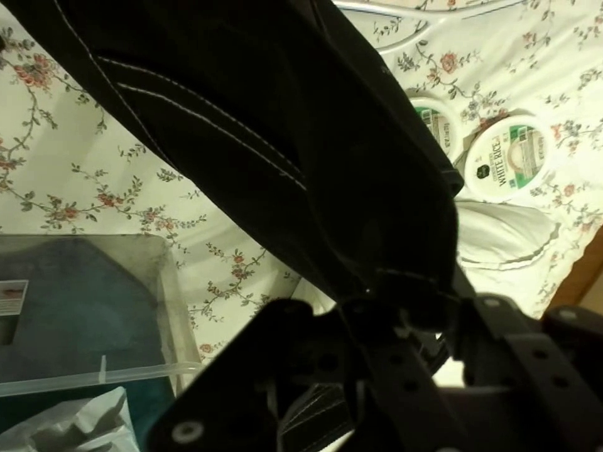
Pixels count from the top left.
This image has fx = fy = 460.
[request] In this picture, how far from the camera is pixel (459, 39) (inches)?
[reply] The depth is 21.5 in.
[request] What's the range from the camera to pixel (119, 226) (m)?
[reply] Roughly 0.646 m.
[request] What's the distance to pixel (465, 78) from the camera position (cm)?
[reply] Its depth is about 57.6 cm.
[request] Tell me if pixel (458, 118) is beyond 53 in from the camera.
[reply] no
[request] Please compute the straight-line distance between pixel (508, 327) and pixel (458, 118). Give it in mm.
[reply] It comes to 542 mm.
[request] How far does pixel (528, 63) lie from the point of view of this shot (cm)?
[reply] The depth is 57.6 cm.
